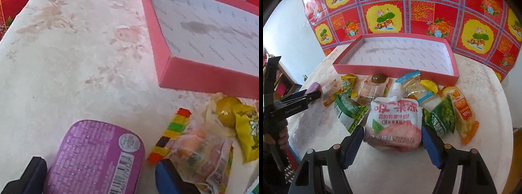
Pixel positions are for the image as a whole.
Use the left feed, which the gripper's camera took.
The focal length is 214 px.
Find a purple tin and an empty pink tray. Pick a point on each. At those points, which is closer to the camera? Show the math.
Purple tin: at (95, 171), depth: about 10.9 cm
Empty pink tray: at (231, 77), depth: about 14.9 cm
Depths: 10.9 < 14.9
Closer: purple tin
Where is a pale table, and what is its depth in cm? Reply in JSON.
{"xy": [74, 63], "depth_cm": 17.8}
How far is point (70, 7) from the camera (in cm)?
23.1
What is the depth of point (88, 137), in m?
0.121
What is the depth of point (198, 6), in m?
0.265
